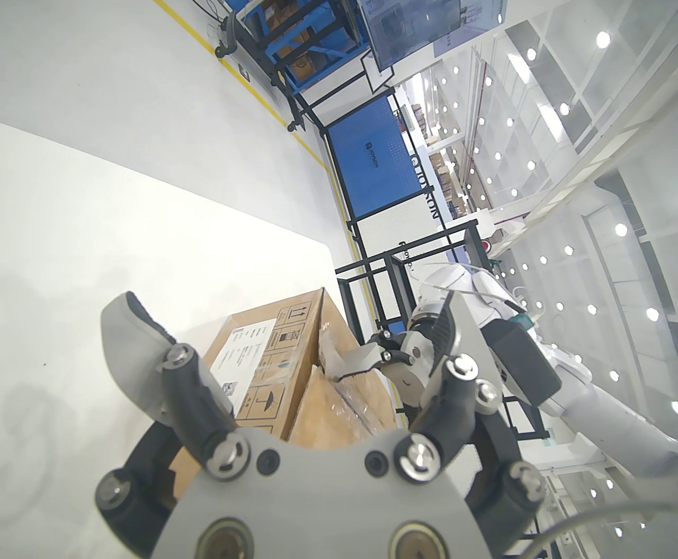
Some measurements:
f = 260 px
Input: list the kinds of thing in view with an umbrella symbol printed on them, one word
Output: Box
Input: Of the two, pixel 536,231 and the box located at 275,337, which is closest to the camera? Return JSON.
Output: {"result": "box located at 275,337"}
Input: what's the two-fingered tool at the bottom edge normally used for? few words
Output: Gripping and picking up objects
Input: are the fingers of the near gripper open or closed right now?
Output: The near gripper's fingers are spread open.
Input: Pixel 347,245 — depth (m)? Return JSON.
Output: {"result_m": 3.05}
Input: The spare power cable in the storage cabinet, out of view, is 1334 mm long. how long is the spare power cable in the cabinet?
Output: The spare power cable is 1334 mm long.
